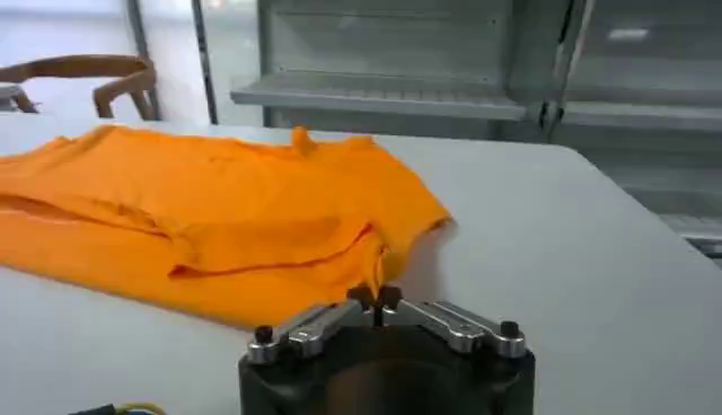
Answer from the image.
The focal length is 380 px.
distance the spot at column 410, row 67 to the cloth at pixel column 281, row 244: 1261 millimeters.
the spot at column 508, row 226/the cloth at pixel column 281, row 244 farther from lens: The spot at column 508, row 226.
the spot at column 487, row 196 observed depth: 425 millimeters.
the spot at column 73, row 325 camera depth: 240 millimeters.
closest to lens, the spot at column 190, row 132 or the spot at column 120, row 56: The spot at column 190, row 132.
